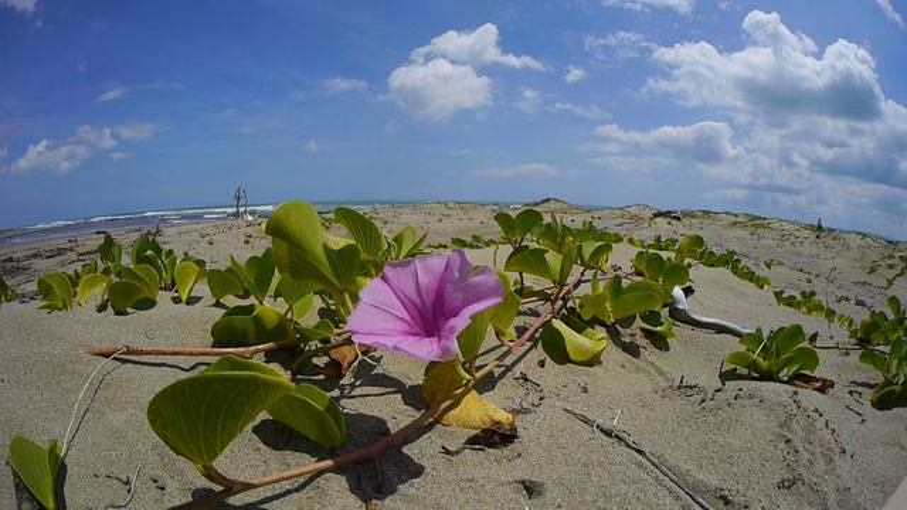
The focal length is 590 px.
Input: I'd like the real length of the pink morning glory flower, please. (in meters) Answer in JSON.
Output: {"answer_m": 0.059}
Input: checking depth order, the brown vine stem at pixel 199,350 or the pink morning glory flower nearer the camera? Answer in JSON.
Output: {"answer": "pink morning glory flower"}
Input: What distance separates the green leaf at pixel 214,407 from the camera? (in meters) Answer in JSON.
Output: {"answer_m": 0.184}
